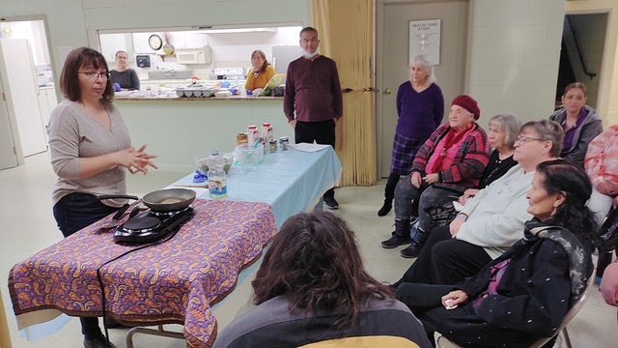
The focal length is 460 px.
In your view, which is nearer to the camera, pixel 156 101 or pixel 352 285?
pixel 352 285

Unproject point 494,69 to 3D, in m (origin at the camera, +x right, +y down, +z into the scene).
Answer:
(1.79, -1.01, 4.39)

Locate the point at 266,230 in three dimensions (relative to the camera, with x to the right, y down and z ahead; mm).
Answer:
(-190, 256, 2062)

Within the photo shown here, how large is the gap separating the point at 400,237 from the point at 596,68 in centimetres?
559

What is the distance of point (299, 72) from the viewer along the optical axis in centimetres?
409

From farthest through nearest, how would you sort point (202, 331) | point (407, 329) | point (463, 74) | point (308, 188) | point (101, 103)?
point (463, 74), point (308, 188), point (101, 103), point (202, 331), point (407, 329)

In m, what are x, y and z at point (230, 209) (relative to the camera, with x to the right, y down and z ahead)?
(-0.36, 0.16, 2.07)

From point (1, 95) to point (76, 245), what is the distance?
17.6 feet

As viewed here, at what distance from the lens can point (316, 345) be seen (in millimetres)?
969

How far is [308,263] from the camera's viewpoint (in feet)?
3.46

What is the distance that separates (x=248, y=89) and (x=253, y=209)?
11.4 feet

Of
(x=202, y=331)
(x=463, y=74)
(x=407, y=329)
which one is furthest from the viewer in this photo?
(x=463, y=74)

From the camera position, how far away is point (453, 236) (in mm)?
2357

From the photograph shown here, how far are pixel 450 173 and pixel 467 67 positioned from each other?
6.33ft

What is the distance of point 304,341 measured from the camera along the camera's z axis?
0.98m

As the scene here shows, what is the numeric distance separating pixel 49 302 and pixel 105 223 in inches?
15.4

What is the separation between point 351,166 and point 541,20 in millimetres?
2241

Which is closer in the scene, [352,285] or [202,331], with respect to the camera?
[352,285]

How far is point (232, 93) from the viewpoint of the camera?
5.36 metres

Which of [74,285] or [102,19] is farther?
[102,19]

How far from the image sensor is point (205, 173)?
2680 millimetres

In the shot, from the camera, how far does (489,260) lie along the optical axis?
2.12m

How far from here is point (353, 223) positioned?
153 inches
